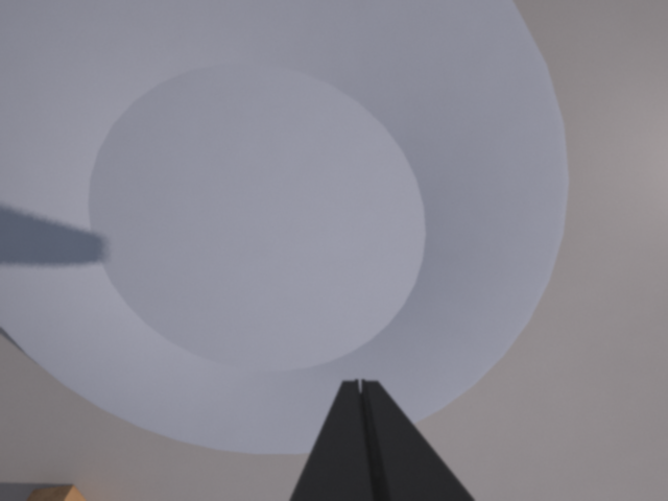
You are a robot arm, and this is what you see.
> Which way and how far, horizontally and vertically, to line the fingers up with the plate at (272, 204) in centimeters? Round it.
3 cm to the left and 5 cm up
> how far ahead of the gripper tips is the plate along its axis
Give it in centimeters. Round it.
approximately 6 cm
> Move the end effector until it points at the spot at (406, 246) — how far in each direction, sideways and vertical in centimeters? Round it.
3 cm to the right and 3 cm up
